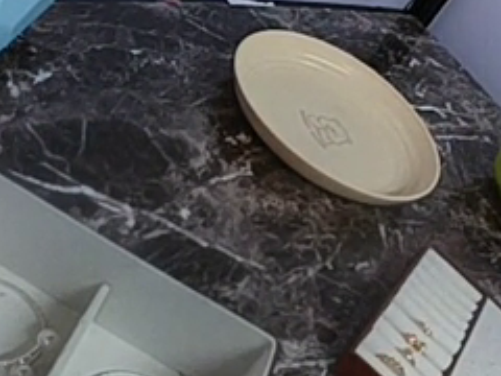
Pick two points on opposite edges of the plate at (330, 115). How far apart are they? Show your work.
Actual size: about 19.6 cm
Edges: (241, 45), (427, 194)
Size in pixels = sqrt((427 - 241)^2 + (194 - 45)^2) = 238 px
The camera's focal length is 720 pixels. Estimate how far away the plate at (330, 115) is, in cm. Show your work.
Distance = focal length * actual size / size in pixels = 720 * 19.6 / 238 = 59.3 cm
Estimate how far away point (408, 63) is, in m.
0.788
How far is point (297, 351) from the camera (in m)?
0.425
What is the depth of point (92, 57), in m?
0.519
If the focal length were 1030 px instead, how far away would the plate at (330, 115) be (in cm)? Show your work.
Distance = focal length * actual size / size in pixels = 1030 * 19.6 / 238 = 84.8 cm
